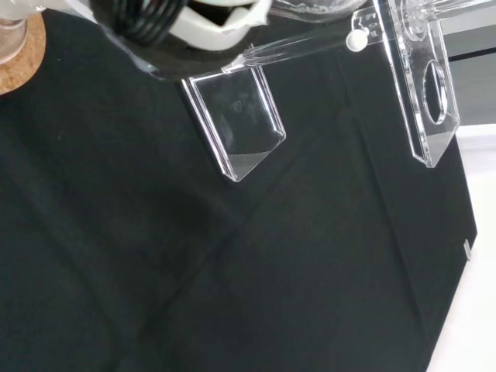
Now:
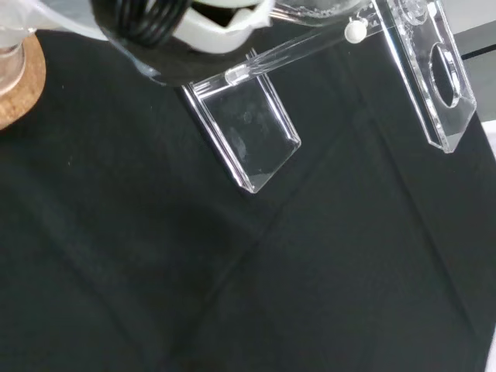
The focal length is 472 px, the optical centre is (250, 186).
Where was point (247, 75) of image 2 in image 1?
[242, 65]
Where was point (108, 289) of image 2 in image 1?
[87, 266]
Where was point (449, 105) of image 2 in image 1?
[435, 121]
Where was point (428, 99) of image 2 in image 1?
[417, 113]
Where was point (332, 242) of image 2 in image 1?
[305, 235]
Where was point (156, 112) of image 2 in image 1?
[149, 93]
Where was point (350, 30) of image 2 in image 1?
[352, 39]
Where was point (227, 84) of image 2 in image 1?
[221, 72]
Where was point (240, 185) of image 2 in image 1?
[224, 173]
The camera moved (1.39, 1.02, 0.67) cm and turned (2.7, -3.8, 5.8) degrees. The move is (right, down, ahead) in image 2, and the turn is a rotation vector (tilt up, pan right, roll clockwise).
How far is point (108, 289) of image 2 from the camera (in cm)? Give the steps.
Same point in image 1: (87, 266)
Lens distortion: small
Corrected for the turn = (87, 266) rotated by (-2.7, 3.8, -5.8) degrees = (130, 302)
Shift in x = 130 - 108 = 22 px
Pixels from centre = 130 - 250 = -120 px
Depth = (focal length * move right - pixels from centre * move ahead) / shift = (472 * 1.39 - (-120) * 0.67) / 22 = (656.08 - (-80.4)) / 22 = 736.48 / 22 = 33.5 cm
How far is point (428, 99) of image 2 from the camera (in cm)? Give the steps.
Same point in image 1: (417, 113)
Lens distortion: small
Corrected for the turn = (417, 113) rotated by (-2.7, 3.8, -5.8) degrees = (444, 116)
Shift in y = 116 - 99 = 17 px
Pixels from centre = 116 - 186 = -70 px
Depth = (focal length * move down - pixels from centre * move ahead) / shift = (472 * 1.02 - (-70) * 0.67) / 17 = (481.44 - (-46.9)) / 17 = 528.34 / 17 = 31.1 cm
